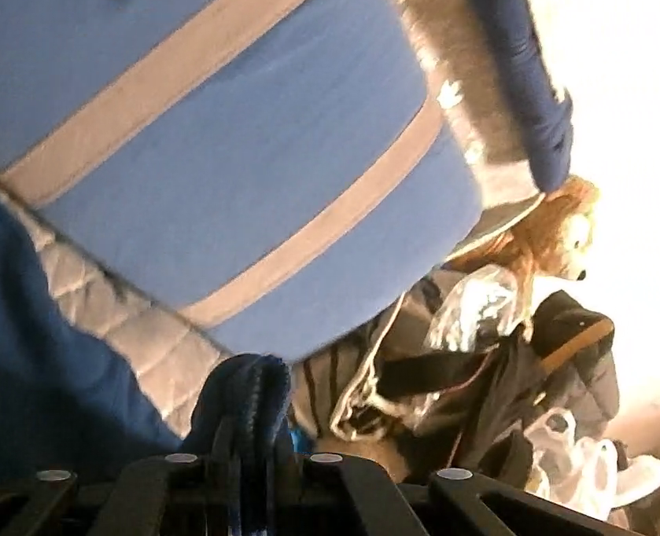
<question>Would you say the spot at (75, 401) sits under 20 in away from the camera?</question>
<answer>Yes.</answer>
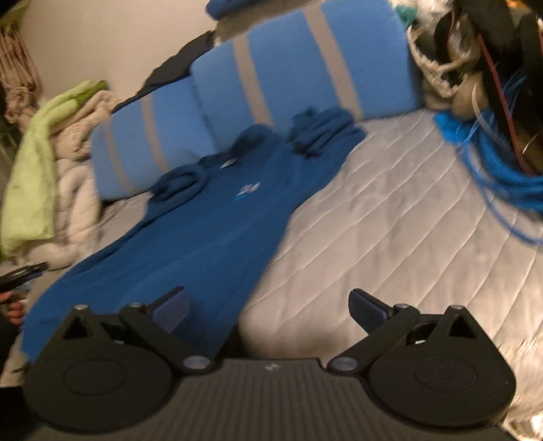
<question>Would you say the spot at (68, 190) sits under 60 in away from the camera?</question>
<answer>Yes.</answer>
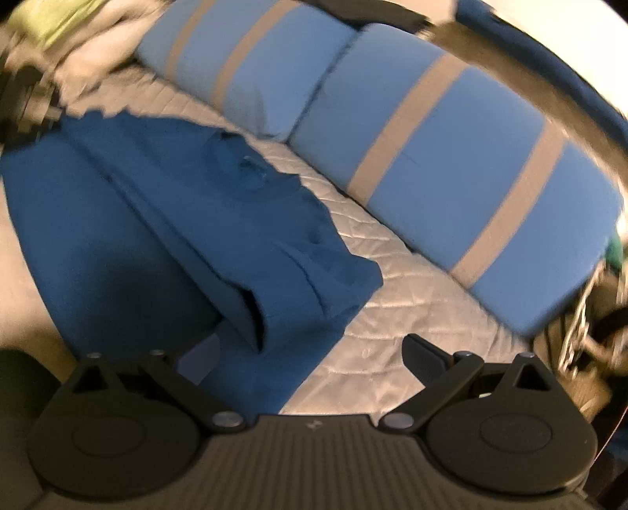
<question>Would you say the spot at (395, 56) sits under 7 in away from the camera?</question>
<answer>No.</answer>
